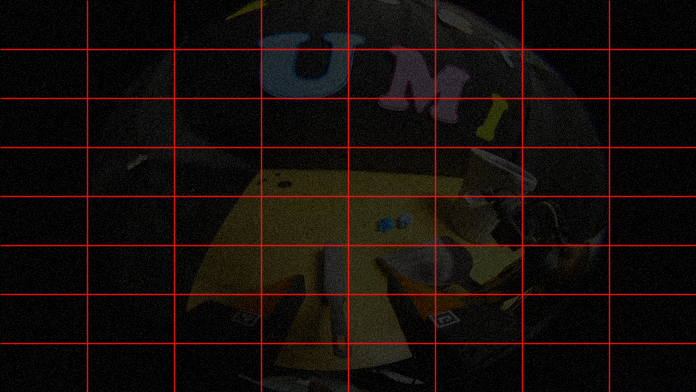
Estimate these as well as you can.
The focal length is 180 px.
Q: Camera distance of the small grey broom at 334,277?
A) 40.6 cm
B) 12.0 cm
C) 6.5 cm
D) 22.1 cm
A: D
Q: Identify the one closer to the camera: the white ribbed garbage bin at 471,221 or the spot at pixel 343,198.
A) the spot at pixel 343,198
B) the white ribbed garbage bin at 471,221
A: B
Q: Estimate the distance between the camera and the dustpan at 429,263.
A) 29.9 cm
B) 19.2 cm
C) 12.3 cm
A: A
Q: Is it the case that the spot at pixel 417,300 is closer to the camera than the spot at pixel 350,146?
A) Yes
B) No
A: A
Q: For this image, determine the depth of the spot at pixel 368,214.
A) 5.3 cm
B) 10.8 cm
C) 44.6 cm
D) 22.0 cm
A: C
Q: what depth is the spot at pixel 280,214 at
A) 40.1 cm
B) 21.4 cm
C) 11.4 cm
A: A
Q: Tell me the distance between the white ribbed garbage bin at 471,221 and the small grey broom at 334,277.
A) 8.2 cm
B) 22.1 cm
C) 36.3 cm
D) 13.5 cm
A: C
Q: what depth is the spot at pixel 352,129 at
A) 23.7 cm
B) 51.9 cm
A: B
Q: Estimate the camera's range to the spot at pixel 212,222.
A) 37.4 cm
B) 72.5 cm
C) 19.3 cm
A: A
